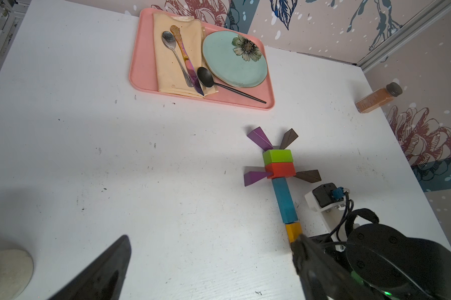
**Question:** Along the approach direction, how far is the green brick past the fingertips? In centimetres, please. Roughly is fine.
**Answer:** 28 cm

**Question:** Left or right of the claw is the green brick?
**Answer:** right

